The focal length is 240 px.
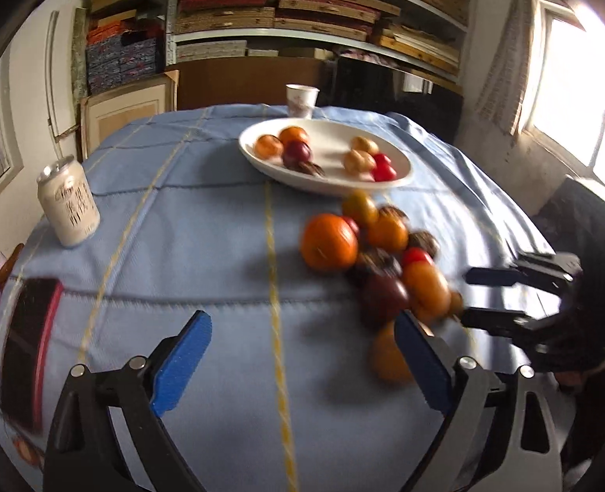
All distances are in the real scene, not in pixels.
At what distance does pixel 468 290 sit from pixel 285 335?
19.2 cm

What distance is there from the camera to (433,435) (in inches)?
4.10

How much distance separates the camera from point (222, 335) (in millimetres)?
152

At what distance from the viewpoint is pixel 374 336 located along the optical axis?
16.4cm

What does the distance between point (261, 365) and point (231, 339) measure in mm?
28

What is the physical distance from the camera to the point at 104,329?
133 millimetres

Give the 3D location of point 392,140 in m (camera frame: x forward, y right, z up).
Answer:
(0.508, 0.215, 0.254)

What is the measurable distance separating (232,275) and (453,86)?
192.0 cm

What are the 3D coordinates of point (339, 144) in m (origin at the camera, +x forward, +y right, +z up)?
(0.408, 0.068, 0.186)

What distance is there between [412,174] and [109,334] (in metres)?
0.375

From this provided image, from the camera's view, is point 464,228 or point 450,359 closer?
point 450,359

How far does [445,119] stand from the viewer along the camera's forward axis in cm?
127.9

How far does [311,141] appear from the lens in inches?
15.65

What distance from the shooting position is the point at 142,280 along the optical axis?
173 mm

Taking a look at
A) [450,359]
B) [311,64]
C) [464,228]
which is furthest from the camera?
[311,64]

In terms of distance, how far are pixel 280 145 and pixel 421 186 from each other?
0.766 ft

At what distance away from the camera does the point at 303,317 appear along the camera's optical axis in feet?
0.564

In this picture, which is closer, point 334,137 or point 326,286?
point 326,286

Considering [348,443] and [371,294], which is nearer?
[348,443]

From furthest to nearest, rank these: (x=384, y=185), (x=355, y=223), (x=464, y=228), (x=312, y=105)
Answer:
(x=312, y=105), (x=464, y=228), (x=384, y=185), (x=355, y=223)

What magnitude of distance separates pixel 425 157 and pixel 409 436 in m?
0.512

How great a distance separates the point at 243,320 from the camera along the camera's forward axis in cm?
16.4

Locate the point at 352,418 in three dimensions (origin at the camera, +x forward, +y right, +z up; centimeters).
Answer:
(11.7, 3.0, -10.5)
